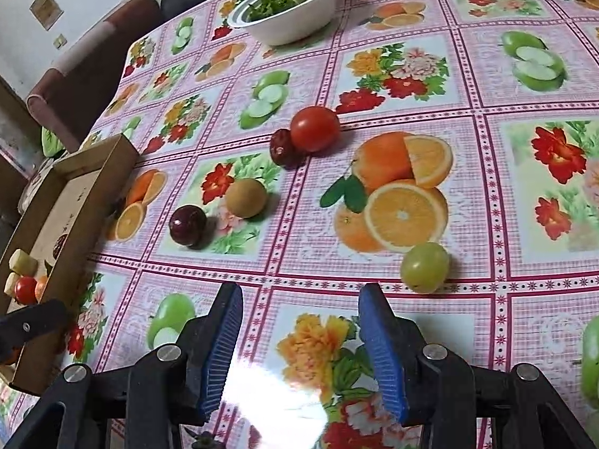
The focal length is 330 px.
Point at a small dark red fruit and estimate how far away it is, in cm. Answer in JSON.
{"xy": [281, 147], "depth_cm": 22.5}
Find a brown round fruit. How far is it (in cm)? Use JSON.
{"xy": [246, 198], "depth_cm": 20.5}
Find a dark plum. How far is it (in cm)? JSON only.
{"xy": [188, 226], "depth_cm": 21.5}
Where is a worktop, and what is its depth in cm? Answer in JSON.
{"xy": [555, 138], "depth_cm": 15.0}
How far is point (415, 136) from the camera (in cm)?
20.0
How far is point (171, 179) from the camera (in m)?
0.295
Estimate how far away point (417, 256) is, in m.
0.136
